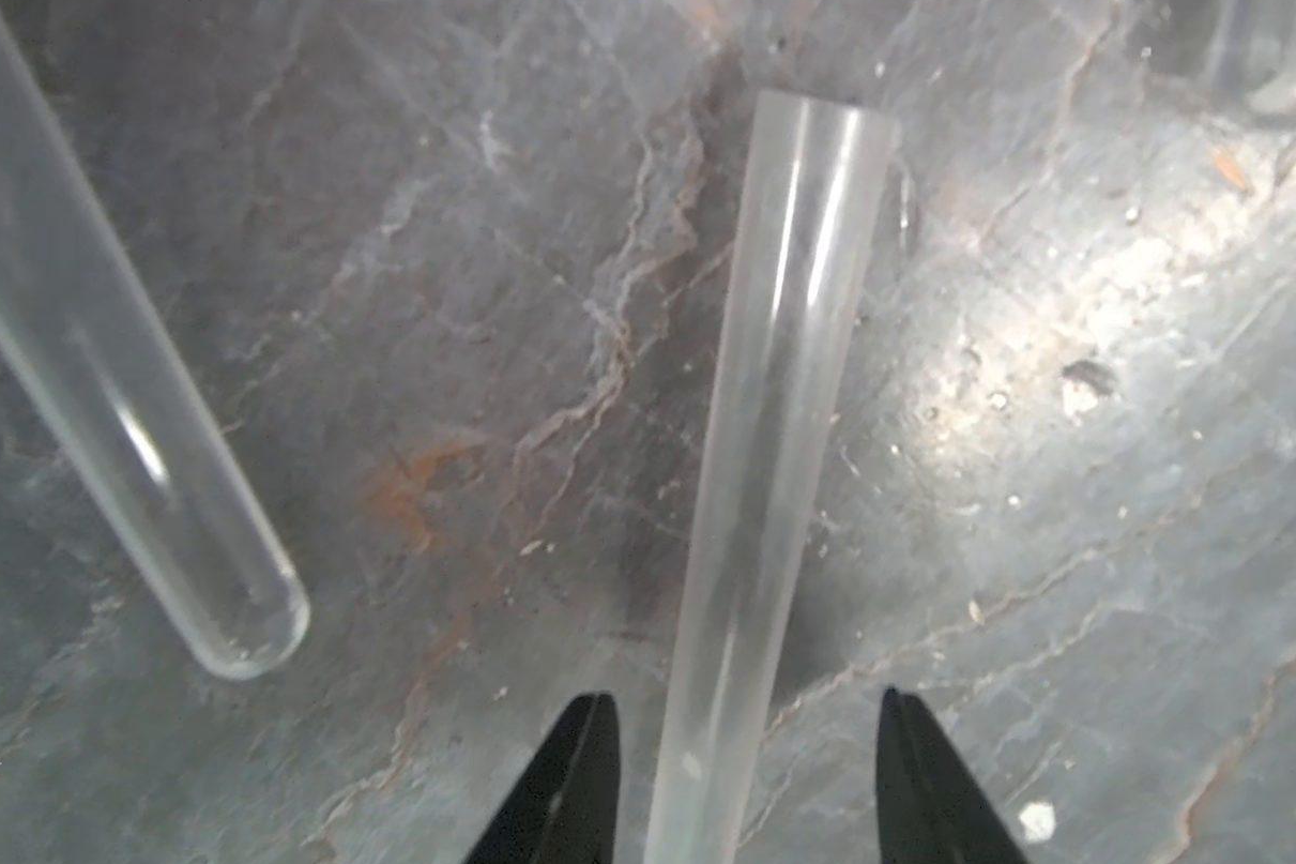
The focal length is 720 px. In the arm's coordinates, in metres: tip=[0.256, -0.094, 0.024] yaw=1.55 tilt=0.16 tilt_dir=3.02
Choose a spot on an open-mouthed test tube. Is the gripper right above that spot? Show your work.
Open-mouthed test tube: pixel (761, 493)
Where the gripper would land: (742, 660)
Error right in the image ≈ 0.002 m
Error up in the image ≈ 0.027 m
Image right, in the arm's axes = (cos(yaw), sin(yaw)) = (cos(1.55), sin(1.55)) = (0.021, 1.000)
Image up, in the arm's axes = (-sin(yaw), cos(yaw)) = (-1.000, 0.021)
Move = error right × image right + error up × image up = 0.002 × (0.021, 1.000) + 0.027 × (-1.000, 0.021) = (-0.027, 0.003) m
Goal = tip + move = (0.256, -0.094) + (-0.027, 0.003) = (0.229, -0.091) m
Distance to move = √((-0.027)² + 0.003²) = 0.027 m
Lined up (within 0.02 m)? 0.027 ≥ 0.02, so no
